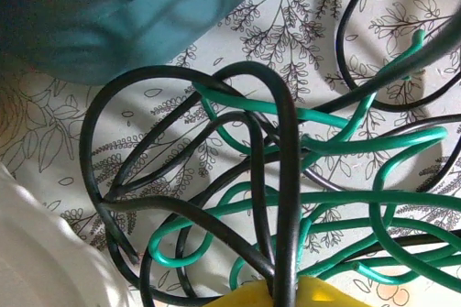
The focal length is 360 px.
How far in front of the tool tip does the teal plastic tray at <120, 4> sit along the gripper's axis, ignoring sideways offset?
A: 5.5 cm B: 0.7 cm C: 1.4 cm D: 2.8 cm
D

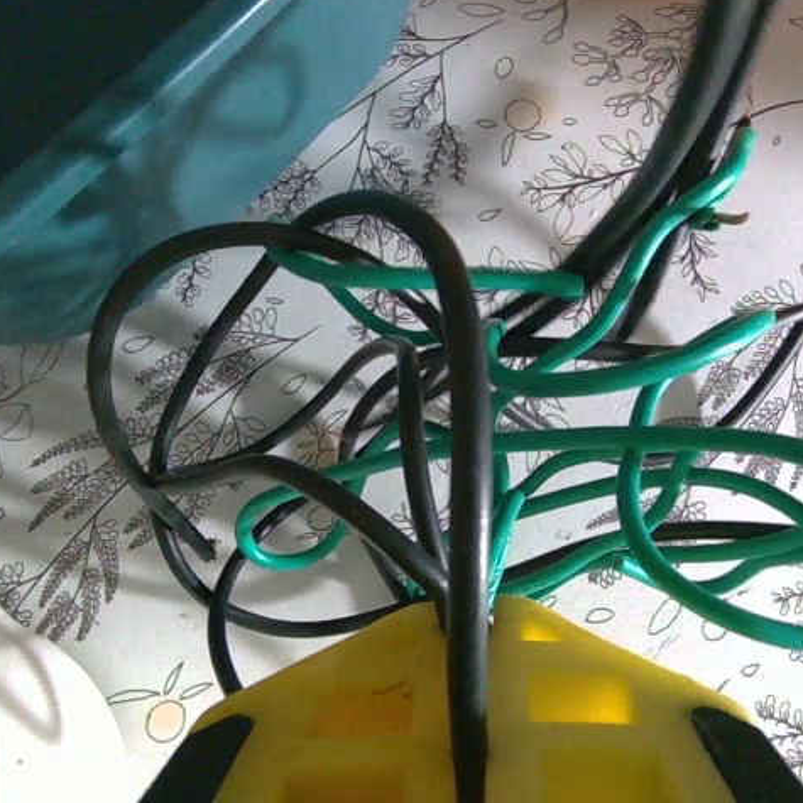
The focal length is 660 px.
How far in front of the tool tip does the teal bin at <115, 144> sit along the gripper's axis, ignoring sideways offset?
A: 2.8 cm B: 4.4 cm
A

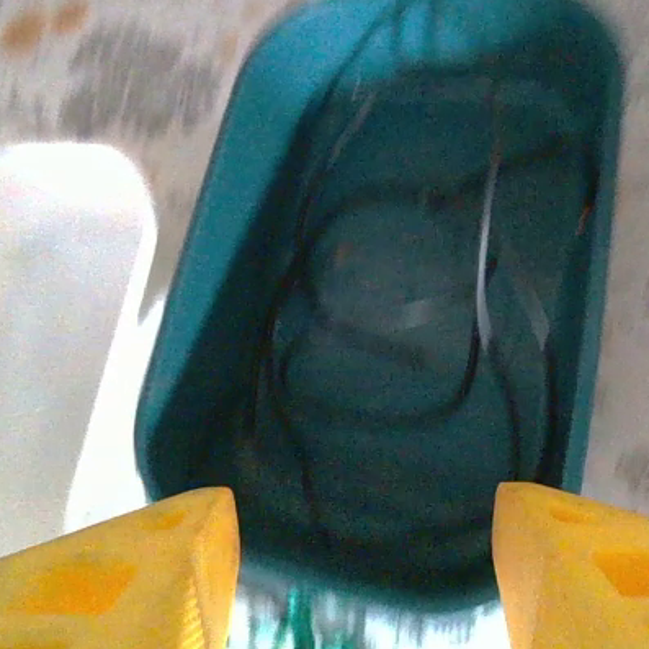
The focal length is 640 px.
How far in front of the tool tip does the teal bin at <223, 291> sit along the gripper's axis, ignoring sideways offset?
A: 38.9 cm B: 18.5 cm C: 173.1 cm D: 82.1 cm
B

